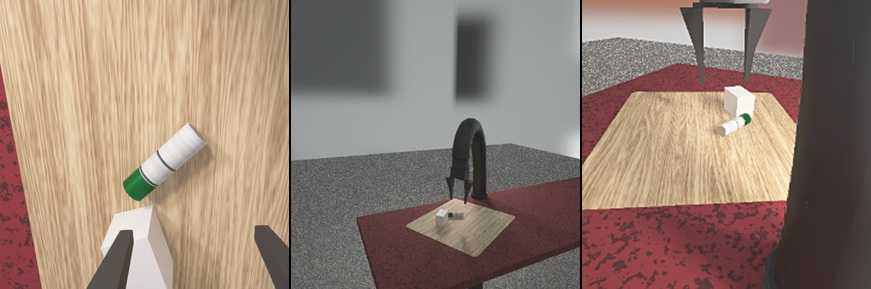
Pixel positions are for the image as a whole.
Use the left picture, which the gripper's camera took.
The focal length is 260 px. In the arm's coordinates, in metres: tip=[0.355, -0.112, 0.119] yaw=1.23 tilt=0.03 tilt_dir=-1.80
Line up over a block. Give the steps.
Block: pixel (145, 250)
Going straight down, the gripper lands at: (188, 171)
Offset right in the image ≈ -0.032 m
Offset up in the image ≈ -0.041 m
Image right, in the arm's axes = (cos(yaw), sin(yaw)) = (cos(1.23), sin(1.23)) = (0.334, 0.942)
Image up, in the arm's axes = (-sin(yaw), cos(yaw)) = (-0.942, 0.334)
Move = offset right * image right + offset up * image up = -0.032 * (0.334, 0.942) + (-0.041) * (-0.942, 0.334) = (0.028, -0.044) m
Target = tip + move = (0.355, -0.112) + (0.028, -0.044) = (0.383, -0.156) m
Length of the move = sqrt(0.028^2 + (-0.044)^2) = 0.052 m
Lined up to begin with (within 0.02 m)? 0.052 >= 0.02, so no
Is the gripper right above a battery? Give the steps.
Battery: pixel (164, 162)
Going straight down, the gripper lands at: (188, 171)
Offset right in the image ≈ -0.018 m
Offset up in the image ≈ 0.017 m
Image right, in the arm's axes = (cos(yaw), sin(yaw)) = (cos(1.23), sin(1.23)) = (0.334, 0.942)
Image up, in the arm's axes = (-sin(yaw), cos(yaw)) = (-0.942, 0.334)
Move = offset right * image right + offset up * image up = -0.018 * (0.334, 0.942) + 0.017 * (-0.942, 0.334) = (-0.022, -0.011) m
Target = tip + move = (0.355, -0.112) + (-0.022, -0.011) = (0.333, -0.123) m
Length of the move = sqrt((-0.022)^2 + (-0.011)^2) = 0.025 m
Lined up (within 0.02 m)? 0.025 >= 0.02, so no
